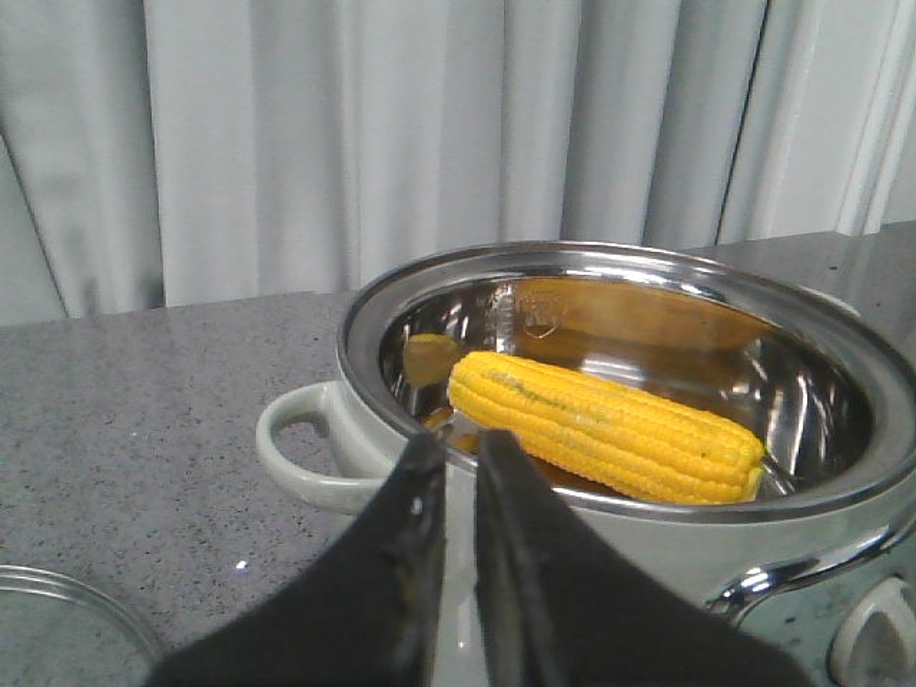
Prompt: Measuring x from the photo's centre, increasing to the right, is the pot at <759, 351>'s horizontal error positive or negative?
Response: positive

Prompt: Of the two upright gridlines in a rule-of-thirds overlay, which one, left or right, is more distant from the corn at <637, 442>?
Response: left

